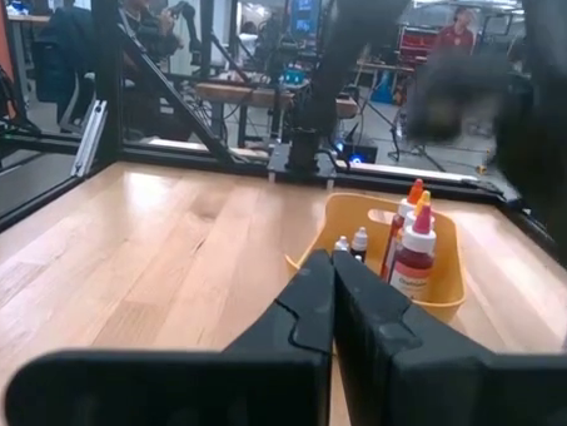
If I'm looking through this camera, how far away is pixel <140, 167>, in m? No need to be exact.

Roughly 0.74 meters

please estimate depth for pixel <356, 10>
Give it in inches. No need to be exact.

Roughly 19 inches

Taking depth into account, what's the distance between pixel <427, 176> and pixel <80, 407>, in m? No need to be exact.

Roughly 0.85 meters

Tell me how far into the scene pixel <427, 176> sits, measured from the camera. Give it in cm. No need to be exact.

Roughly 83 centimeters

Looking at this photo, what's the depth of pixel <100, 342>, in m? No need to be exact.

Roughly 0.33 meters

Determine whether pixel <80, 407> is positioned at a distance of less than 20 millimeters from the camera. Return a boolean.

False

